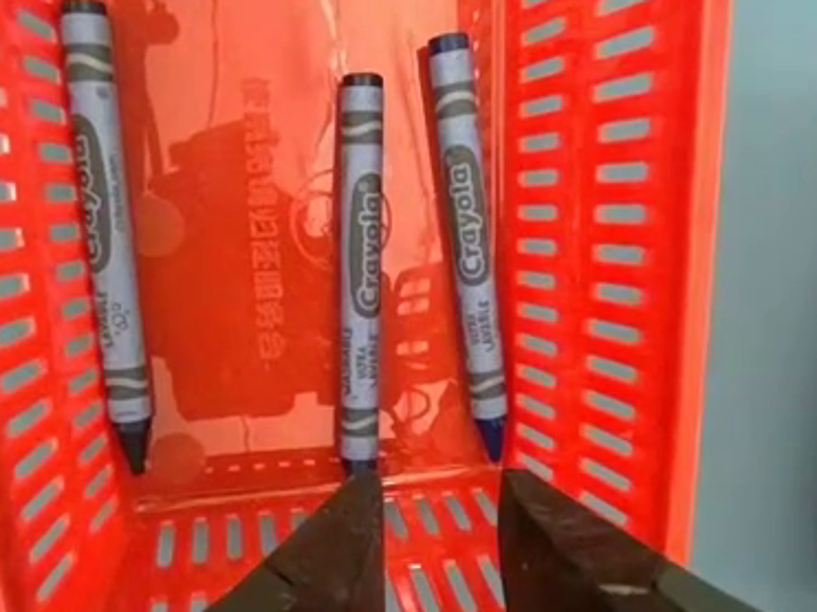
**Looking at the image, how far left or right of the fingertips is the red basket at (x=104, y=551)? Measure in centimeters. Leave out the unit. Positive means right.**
-6.4

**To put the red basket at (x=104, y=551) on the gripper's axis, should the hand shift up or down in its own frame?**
down

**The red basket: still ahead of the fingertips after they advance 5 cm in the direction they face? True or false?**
False.

